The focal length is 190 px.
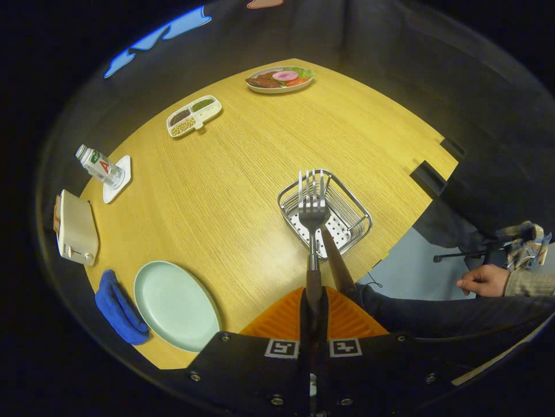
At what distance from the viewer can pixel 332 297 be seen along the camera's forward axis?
0.373 feet

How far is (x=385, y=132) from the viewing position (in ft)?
1.12

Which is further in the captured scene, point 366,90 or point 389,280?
point 389,280

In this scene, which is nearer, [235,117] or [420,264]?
[235,117]

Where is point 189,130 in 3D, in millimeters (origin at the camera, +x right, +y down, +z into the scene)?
(-248, -233, 417)

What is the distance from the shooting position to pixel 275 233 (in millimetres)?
293

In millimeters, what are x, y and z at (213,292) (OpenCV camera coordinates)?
(-114, 154, 266)

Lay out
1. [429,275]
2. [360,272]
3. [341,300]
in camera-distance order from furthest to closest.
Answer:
[429,275] > [360,272] > [341,300]

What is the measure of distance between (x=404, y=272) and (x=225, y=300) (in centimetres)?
118.9

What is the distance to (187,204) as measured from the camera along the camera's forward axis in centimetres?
33.5

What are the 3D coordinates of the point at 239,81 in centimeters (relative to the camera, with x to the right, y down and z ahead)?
(-17.6, -52.7, 51.7)

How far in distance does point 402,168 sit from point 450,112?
1.038 feet

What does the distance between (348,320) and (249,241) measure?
0.745ft

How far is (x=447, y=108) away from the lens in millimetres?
273

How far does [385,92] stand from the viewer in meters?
0.42

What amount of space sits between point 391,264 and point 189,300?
1181 mm

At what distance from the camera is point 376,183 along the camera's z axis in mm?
297

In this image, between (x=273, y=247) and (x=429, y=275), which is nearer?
(x=273, y=247)

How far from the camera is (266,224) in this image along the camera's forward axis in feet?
0.99

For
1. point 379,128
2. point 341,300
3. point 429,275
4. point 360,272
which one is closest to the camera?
point 341,300

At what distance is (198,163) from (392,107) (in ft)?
1.77

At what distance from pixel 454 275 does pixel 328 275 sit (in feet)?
4.75

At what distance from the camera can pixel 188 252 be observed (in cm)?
29.8
